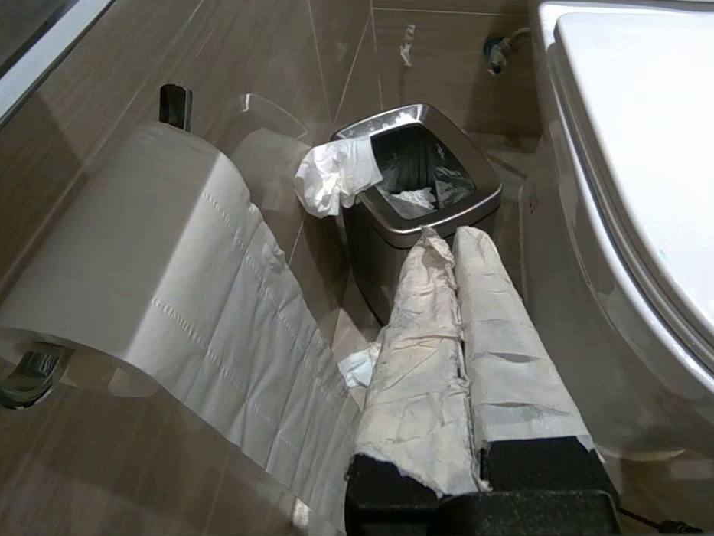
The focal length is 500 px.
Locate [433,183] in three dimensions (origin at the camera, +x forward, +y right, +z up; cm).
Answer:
(75.0, 11.7, 12.8)

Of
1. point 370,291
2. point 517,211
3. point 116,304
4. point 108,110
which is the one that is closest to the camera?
point 116,304

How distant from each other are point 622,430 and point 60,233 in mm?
551

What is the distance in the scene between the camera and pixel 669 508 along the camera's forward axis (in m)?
0.621

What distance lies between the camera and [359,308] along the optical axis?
2.841 ft

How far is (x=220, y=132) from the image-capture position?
393mm

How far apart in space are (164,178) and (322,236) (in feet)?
1.754

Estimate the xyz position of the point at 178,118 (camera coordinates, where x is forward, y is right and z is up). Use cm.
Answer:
(22.0, -7.5, 6.4)

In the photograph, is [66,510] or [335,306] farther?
[335,306]

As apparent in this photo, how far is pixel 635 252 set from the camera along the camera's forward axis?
37.1cm

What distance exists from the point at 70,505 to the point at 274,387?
126mm

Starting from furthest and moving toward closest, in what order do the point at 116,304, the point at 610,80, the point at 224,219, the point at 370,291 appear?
the point at 370,291 → the point at 610,80 → the point at 224,219 → the point at 116,304

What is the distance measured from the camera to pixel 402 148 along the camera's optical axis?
74.1 centimetres

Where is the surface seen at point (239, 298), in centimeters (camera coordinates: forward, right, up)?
(24.1, -5.5, -1.5)

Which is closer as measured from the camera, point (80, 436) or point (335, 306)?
point (80, 436)

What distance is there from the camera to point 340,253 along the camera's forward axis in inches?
33.26

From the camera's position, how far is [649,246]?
1.166 feet

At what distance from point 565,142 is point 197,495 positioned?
471 millimetres

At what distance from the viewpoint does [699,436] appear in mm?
374

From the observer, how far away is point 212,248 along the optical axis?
0.702 feet

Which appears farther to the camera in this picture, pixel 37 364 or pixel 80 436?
pixel 80 436

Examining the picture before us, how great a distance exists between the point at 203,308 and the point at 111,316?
0.041 m

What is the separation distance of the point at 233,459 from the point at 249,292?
1.008 ft
